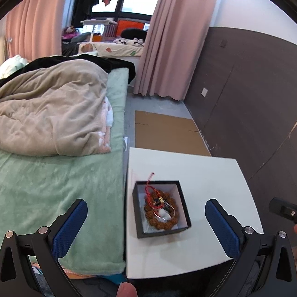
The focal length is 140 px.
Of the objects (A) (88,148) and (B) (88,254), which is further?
(A) (88,148)

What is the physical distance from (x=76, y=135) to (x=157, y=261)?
1.231ft

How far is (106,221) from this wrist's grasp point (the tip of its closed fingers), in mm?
208

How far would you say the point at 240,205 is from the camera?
0.363 metres

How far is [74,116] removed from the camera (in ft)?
1.317

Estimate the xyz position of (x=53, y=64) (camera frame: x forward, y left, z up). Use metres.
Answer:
(0.511, 0.486, 0.448)

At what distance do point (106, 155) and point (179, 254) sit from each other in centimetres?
33.4

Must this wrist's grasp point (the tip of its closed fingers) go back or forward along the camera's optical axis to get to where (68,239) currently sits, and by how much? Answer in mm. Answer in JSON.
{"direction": "back", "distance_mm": 61}

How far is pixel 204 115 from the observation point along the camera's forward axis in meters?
1.374

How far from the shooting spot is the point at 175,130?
1371mm

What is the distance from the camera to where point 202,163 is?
1.520 feet

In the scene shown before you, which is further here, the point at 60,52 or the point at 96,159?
the point at 60,52

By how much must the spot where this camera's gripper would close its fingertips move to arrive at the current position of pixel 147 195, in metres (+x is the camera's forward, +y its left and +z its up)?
(0.167, -0.001, -0.058)

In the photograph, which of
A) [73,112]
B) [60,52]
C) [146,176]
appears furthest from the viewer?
[60,52]

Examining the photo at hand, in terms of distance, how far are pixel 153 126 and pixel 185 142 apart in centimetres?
33.7

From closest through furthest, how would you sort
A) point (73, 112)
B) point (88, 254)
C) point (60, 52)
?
point (88, 254) → point (73, 112) → point (60, 52)

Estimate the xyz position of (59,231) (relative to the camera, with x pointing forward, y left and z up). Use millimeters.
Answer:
(61, 53, -49)

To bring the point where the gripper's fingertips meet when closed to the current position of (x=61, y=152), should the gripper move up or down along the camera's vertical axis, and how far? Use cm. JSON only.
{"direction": "up", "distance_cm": 3.7}

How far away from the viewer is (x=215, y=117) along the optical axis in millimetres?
1180

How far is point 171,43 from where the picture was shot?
1256 millimetres

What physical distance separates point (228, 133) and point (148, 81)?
1080mm

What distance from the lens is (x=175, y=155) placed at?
0.462 meters

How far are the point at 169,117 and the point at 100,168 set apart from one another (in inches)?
49.67

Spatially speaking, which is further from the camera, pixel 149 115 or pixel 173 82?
pixel 173 82

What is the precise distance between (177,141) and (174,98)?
81.6 centimetres

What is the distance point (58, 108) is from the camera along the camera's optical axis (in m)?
0.417

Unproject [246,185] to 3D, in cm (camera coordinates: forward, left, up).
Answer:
(42.7, -37.7, -13.2)
